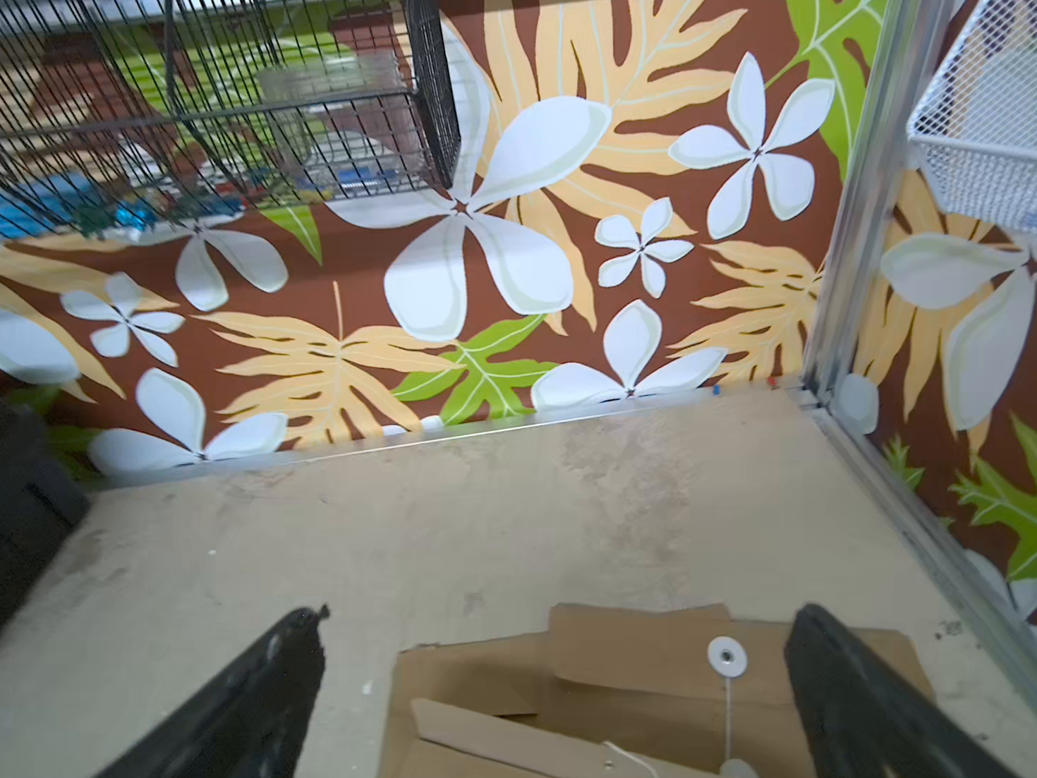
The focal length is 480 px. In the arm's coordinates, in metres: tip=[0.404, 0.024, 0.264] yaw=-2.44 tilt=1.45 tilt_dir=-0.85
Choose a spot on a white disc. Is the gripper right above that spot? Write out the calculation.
White disc: pixel (726, 654)
Spot straight below the gripper: below the picture
Error right in the picture ≈ 0.082 m
Error up in the picture ≈ 0.113 m
Picture right, in the arm's axes = (cos(yaw), sin(yaw)) = (cos(-2.44), sin(-2.44)) = (-0.764, -0.645)
Picture up, in the arm's axes = (-sin(yaw), cos(yaw)) = (0.645, -0.764)
Move = error right * picture right + error up * picture up = 0.082 * (-0.764, -0.645) + 0.113 * (0.645, -0.764) = (0.010, -0.139) m
Goal = tip + move = (0.404, 0.024) + (0.010, -0.139) = (0.414, -0.115) m
Length of the move = sqrt(0.010^2 + (-0.139)^2) = 0.139 m
Lined up (within 0.02 m)? 0.139 >= 0.02, so no
